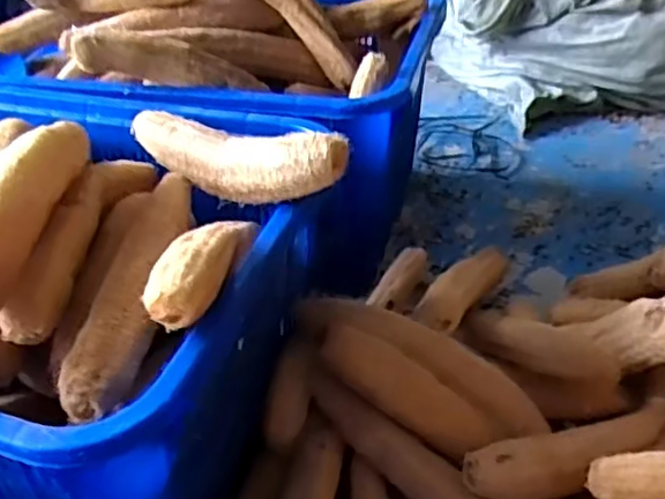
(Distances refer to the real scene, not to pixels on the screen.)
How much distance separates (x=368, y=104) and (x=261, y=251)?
15.88 inches

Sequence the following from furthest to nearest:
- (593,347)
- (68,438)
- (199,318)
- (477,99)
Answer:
(477,99), (593,347), (199,318), (68,438)

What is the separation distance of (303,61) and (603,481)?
852mm

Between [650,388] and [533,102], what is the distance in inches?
35.83

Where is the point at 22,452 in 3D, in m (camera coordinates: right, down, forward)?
(-0.249, 0.163, 0.579)

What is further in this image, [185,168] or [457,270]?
[457,270]

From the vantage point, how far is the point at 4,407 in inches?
30.19

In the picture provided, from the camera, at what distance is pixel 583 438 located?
928 millimetres

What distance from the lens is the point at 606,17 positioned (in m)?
1.735

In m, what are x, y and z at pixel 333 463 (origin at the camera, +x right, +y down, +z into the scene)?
(0.001, 0.266, 0.906)

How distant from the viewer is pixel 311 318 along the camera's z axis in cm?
90.0

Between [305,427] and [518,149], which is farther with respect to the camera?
[518,149]

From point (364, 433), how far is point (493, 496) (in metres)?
0.173

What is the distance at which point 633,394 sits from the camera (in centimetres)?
104.7

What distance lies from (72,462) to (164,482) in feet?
0.428

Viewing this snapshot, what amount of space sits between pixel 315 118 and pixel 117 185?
30.6 centimetres

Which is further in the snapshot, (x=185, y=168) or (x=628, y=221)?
(x=628, y=221)

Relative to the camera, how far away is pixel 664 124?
1.815 meters

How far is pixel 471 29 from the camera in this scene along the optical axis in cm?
190.1

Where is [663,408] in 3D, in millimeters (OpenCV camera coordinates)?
(462, 222, 1031)

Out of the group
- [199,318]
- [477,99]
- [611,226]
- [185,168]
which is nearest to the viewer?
[199,318]

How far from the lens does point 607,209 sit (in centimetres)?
152.1

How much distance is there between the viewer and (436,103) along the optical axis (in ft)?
6.512
